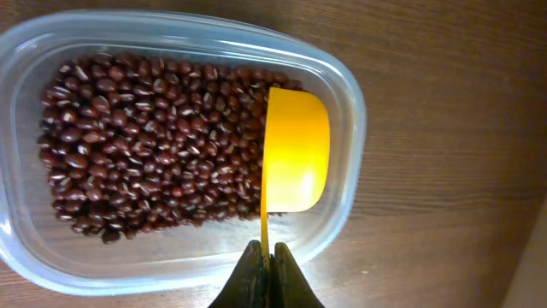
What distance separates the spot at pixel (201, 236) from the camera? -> Estimated at 213 millimetres.
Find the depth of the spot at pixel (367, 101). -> Roughly 232 millimetres from the viewpoint.
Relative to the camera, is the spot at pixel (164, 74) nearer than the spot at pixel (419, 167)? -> yes
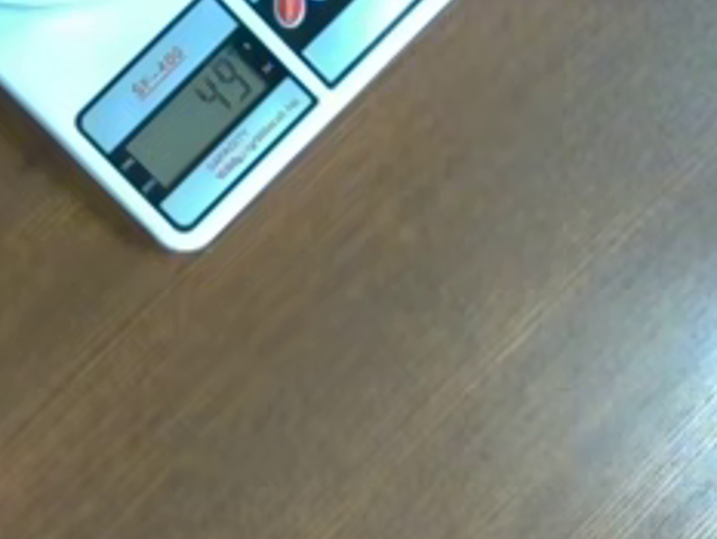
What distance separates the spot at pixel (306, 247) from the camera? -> Estimated at 369 millimetres.
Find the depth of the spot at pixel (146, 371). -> Roughly 351 millimetres from the viewpoint.
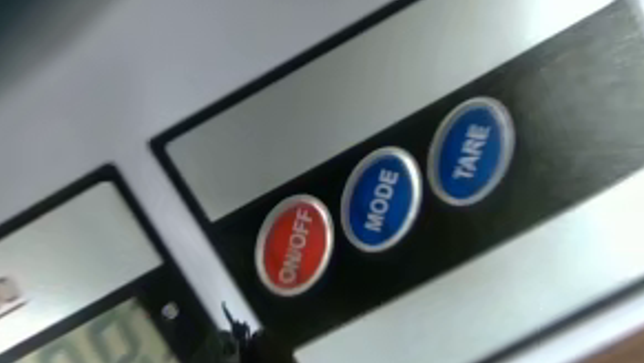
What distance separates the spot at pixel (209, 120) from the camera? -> Estimated at 102 millimetres.
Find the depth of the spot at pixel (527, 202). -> Roughly 108 millimetres from the viewpoint.
